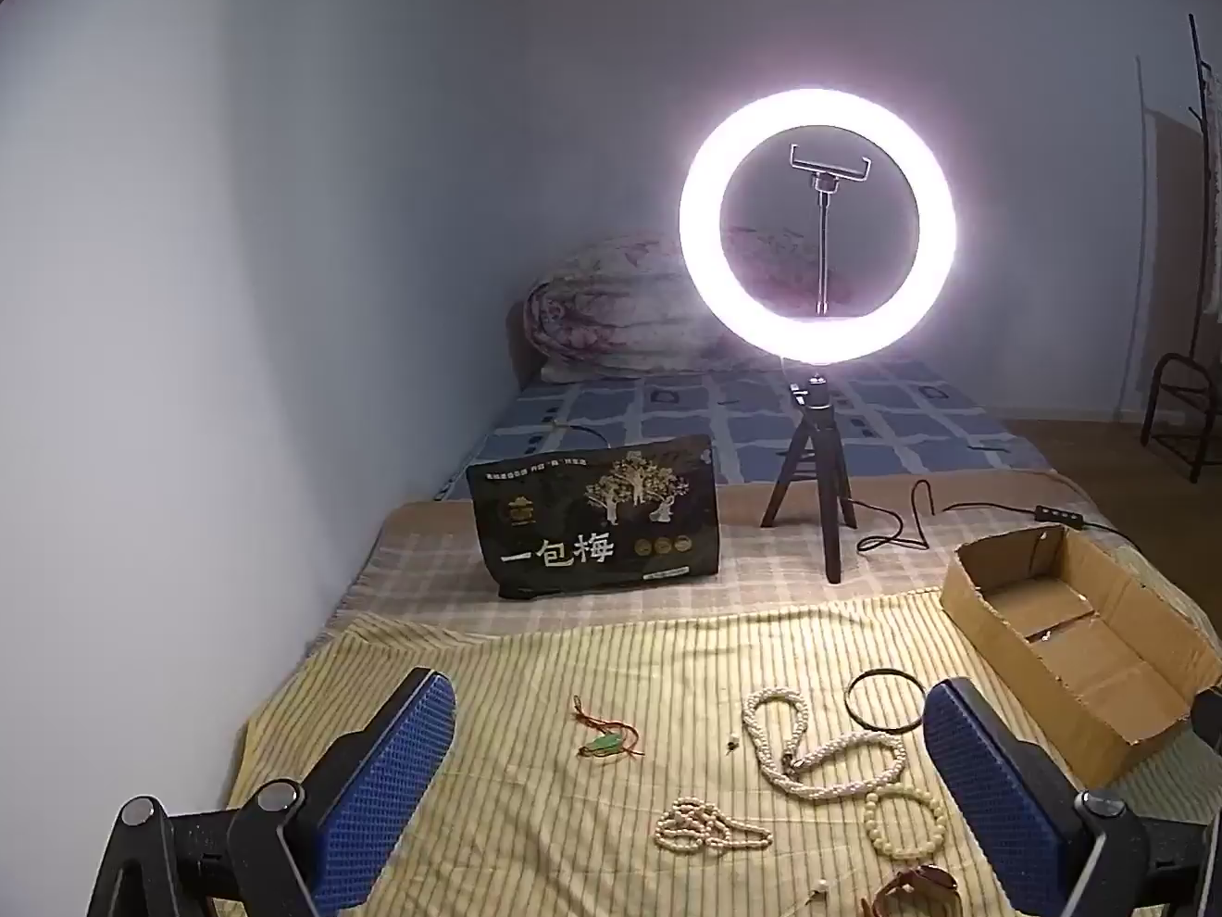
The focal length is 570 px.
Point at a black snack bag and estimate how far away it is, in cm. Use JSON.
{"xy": [632, 513], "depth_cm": 54.9}
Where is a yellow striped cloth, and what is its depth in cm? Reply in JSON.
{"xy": [529, 894], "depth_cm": 29.2}
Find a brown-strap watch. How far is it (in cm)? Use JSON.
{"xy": [925, 881], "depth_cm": 26.6}
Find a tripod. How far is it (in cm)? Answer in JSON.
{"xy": [817, 438], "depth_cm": 55.8}
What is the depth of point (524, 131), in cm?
125.6
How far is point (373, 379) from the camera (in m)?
0.653
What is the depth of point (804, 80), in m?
1.333
